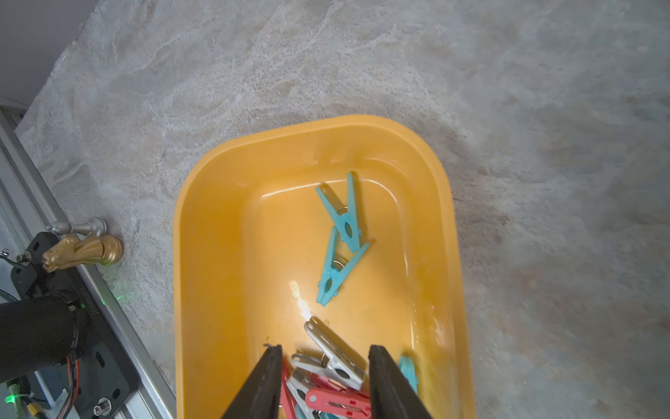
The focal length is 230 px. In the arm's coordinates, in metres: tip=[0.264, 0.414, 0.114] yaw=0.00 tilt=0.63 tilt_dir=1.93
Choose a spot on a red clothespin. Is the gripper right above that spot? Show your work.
Red clothespin: pixel (340, 403)
Going straight down, the gripper lands at: (355, 306)
Offset right in the picture ~ -0.008 m
Offset up in the picture ~ -0.059 m
Picture right, in the arm's axes = (cos(yaw), sin(yaw)) = (cos(0.00), sin(0.00)) = (1.000, 0.000)
Picture up, in the arm's axes = (-sin(yaw), cos(yaw)) = (0.000, 1.000)
Move = offset right * picture right + offset up * picture up = -0.008 * (1.000, 0.000) + (-0.059) * (0.000, 1.000) = (-0.008, -0.059) m
New position = tip + move = (0.264, 0.414) + (-0.008, -0.059) = (0.256, 0.355) m
Distance to move = sqrt((-0.008)**2 + (-0.059)**2) = 0.060 m
Lined up (within 0.02 m)? 0.060 >= 0.02, so no
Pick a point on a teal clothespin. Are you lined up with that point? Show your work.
Teal clothespin: pixel (345, 221)
Going straight down, the gripper lands at: (355, 306)
Offset right in the picture ~ -0.005 m
Offset up in the picture ~ 0.060 m
Picture right, in the arm's axes = (cos(yaw), sin(yaw)) = (cos(0.00), sin(0.00)) = (1.000, 0.000)
Picture up, in the arm's axes = (-sin(yaw), cos(yaw)) = (0.000, 1.000)
Move = offset right * picture right + offset up * picture up = -0.005 * (1.000, 0.000) + 0.060 * (0.000, 1.000) = (-0.005, 0.060) m
New position = tip + move = (0.264, 0.414) + (-0.005, 0.060) = (0.259, 0.474) m
Distance to move = sqrt((-0.005)**2 + 0.060**2) = 0.060 m
Lined up (within 0.02 m)? 0.060 >= 0.02, so no
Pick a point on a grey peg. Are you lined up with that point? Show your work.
Grey peg: pixel (94, 227)
Going straight down, the gripper lands at: (355, 306)
Offset right in the picture ~ -0.273 m
Offset up in the picture ~ 0.061 m
Picture right, in the arm's axes = (cos(yaw), sin(yaw)) = (cos(0.00), sin(0.00)) = (1.000, 0.000)
Picture up, in the arm's axes = (-sin(yaw), cos(yaw)) = (0.000, 1.000)
Move = offset right * picture right + offset up * picture up = -0.273 * (1.000, 0.000) + 0.061 * (0.000, 1.000) = (-0.273, 0.061) m
New position = tip + move = (0.264, 0.414) + (-0.273, 0.061) = (-0.009, 0.475) m
Distance to move = sqrt((-0.273)**2 + 0.061**2) = 0.280 m
Lined up (within 0.02 m)? 0.280 >= 0.02, so no
